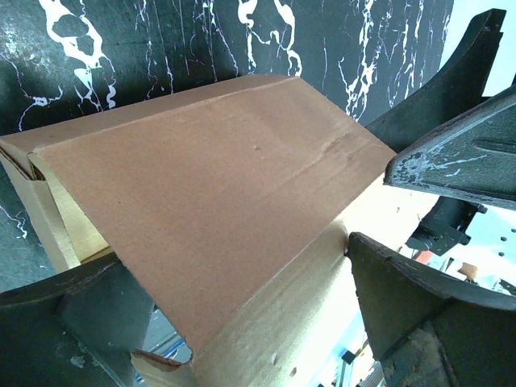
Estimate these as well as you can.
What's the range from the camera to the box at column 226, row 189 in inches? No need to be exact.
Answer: 5 inches
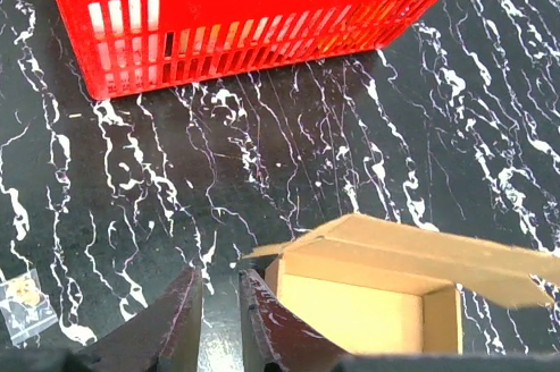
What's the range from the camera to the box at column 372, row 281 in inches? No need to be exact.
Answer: 17 inches
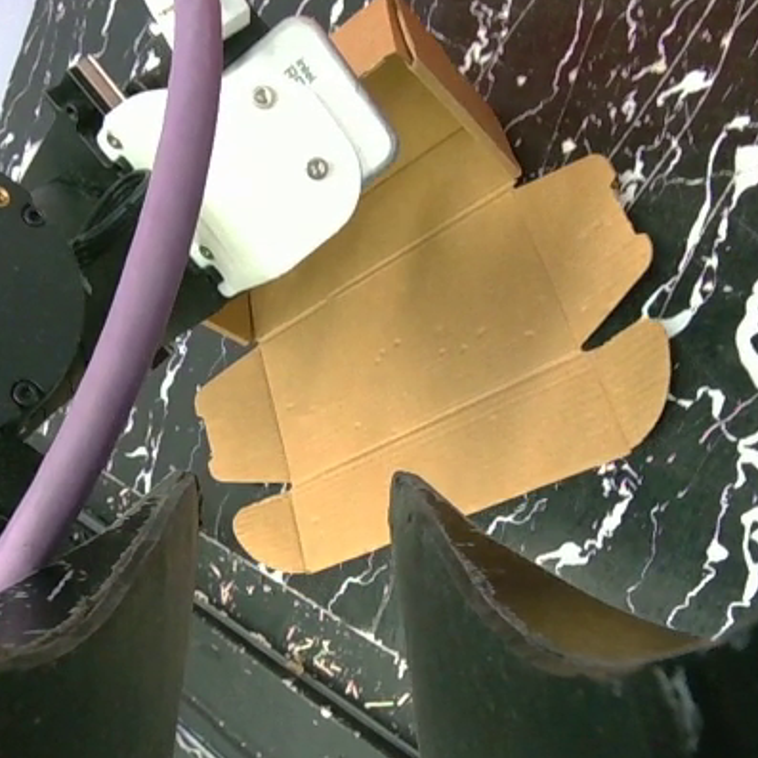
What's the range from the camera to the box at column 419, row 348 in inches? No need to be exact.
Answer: 15 inches
